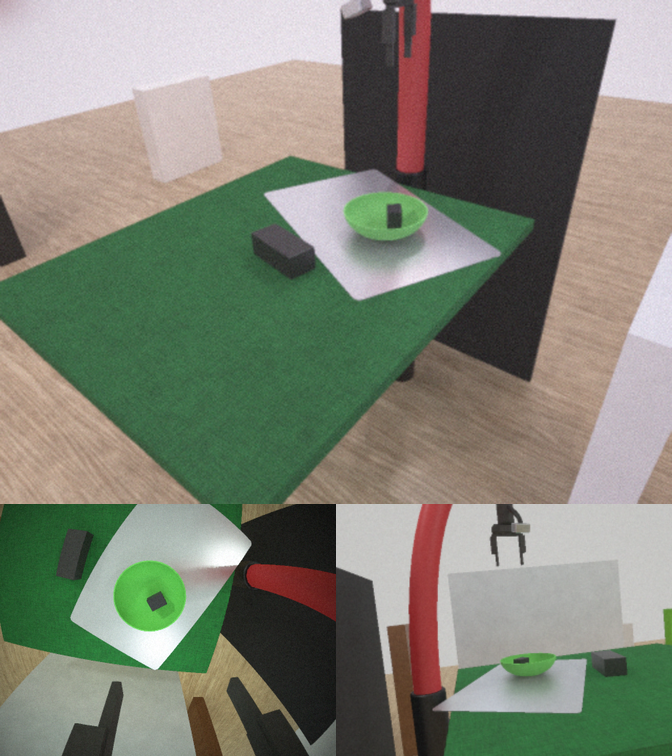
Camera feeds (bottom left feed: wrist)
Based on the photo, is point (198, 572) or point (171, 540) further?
point (198, 572)

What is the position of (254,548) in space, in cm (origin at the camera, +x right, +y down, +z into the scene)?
(47.7, -43.8, 67.3)

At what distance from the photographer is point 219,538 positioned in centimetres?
36.8

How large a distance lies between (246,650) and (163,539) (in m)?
0.638

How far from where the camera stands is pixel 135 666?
491 millimetres

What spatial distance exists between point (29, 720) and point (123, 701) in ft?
1.492

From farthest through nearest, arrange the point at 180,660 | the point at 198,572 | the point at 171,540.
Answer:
1. the point at 180,660
2. the point at 198,572
3. the point at 171,540

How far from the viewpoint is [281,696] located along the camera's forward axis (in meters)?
0.432

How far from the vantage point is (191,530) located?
35.7 cm

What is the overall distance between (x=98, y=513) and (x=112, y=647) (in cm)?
40.8

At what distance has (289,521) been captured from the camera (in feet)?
1.311

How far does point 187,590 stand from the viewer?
1.368ft

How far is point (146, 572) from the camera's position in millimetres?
377

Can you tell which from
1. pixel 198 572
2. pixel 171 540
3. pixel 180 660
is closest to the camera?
pixel 171 540

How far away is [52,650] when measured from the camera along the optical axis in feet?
1.453

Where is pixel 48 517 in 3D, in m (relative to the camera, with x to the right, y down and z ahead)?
(-0.350, -0.351, 0.282)

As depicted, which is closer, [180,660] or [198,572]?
[198,572]

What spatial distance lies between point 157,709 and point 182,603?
20.21 inches

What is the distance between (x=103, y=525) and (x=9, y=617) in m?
0.502

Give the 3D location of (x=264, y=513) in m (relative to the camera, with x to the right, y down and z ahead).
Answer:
(0.886, -1.032, 0.928)

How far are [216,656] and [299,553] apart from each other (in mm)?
1131

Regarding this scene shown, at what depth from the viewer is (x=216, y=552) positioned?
0.384 metres
